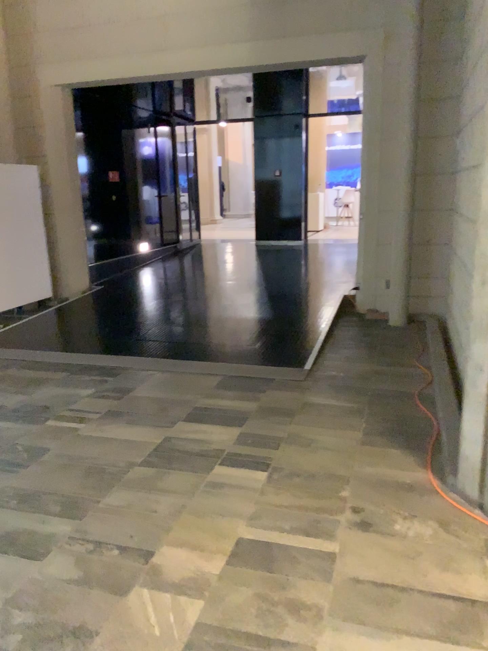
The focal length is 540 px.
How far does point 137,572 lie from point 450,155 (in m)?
4.15

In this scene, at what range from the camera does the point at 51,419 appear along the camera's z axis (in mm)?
3738

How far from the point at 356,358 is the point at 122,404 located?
2.12m

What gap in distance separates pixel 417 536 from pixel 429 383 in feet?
6.23

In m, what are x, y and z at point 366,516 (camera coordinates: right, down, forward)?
(0.59, 0.94, 2.57)

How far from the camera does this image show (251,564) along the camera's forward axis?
225 centimetres

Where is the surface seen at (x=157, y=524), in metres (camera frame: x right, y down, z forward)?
(-0.40, 0.97, 2.53)

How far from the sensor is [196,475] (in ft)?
9.73

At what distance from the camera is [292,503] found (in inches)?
106

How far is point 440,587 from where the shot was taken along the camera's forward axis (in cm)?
211

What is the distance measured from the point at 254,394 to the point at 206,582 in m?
2.06

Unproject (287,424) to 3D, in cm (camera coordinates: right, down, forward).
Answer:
(29, 71, 359)

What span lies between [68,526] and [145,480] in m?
0.49

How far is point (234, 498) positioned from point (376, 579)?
0.83 m

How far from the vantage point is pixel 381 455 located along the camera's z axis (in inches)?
123

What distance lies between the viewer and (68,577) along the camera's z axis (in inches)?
86.3

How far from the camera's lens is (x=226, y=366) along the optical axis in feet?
15.7

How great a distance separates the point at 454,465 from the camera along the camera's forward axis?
2.81m
